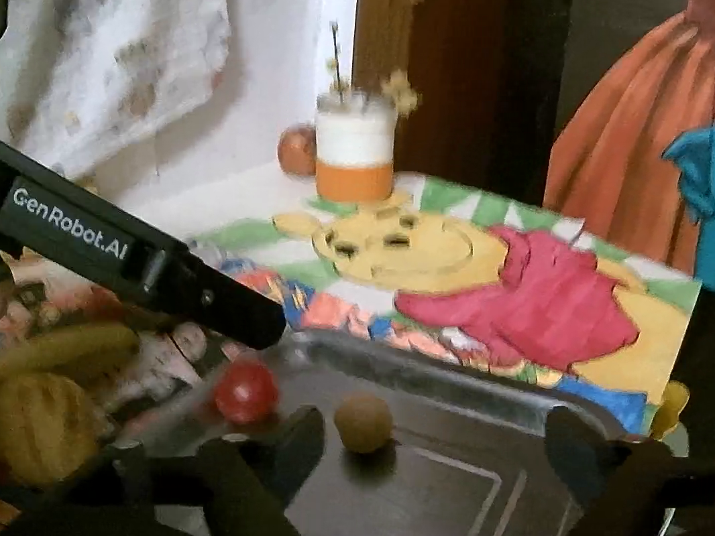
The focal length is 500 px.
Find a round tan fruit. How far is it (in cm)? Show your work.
Location: (363, 423)
Edges: (352, 395), (378, 453)
Apparent size = √((378 − 352)² + (453 − 395)²) = 64 px
Actual size ≈ 2.8 cm
Depth = focal length × actual size ÷ apparent size = 500 × 2.8 ÷ 64 = 21.9 cm
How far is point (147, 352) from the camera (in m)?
0.266
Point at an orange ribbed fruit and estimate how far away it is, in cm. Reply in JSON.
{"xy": [27, 427], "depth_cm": 15.0}
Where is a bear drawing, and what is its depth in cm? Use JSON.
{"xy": [496, 296], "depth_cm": 35.4}
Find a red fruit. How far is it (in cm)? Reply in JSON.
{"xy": [246, 391], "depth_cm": 22.1}
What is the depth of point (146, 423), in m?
0.207
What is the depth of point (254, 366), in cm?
23.2
